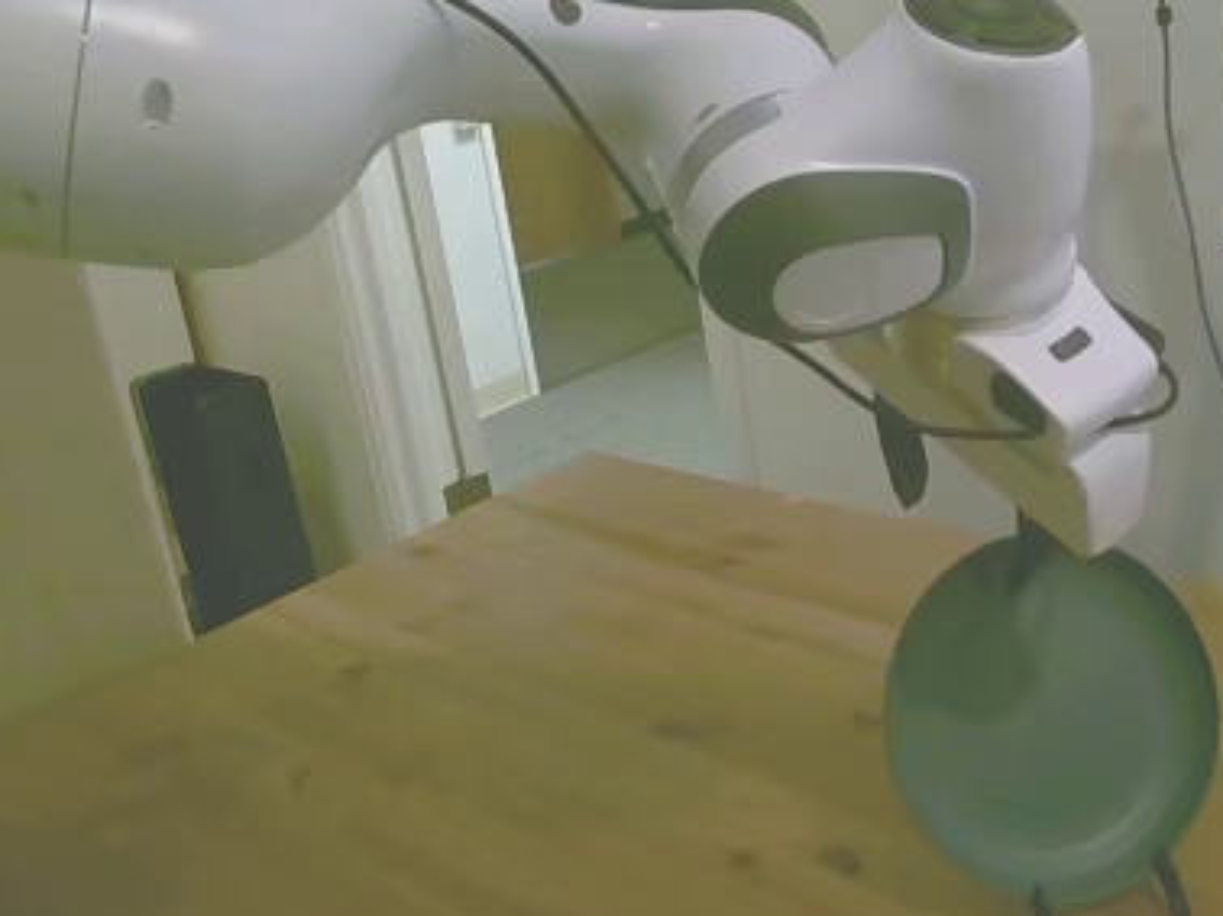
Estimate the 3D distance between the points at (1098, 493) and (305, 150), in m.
0.359
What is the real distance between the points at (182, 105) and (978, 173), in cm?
28.1
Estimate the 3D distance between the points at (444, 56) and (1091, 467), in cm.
32.2
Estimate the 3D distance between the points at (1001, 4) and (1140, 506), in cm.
24.7
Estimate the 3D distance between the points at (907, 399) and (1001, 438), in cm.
7.0
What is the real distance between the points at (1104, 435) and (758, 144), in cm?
20.7
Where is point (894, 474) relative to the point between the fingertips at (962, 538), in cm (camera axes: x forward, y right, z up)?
0.6, -3.8, 3.6
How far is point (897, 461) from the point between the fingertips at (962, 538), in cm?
5.9
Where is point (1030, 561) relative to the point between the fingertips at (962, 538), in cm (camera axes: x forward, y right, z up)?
-6.7, 2.6, 0.0
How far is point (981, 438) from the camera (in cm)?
62.3
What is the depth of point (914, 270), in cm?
49.8
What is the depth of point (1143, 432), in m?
0.573
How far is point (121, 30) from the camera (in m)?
0.367
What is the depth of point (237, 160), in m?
0.387
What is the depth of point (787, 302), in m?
0.495
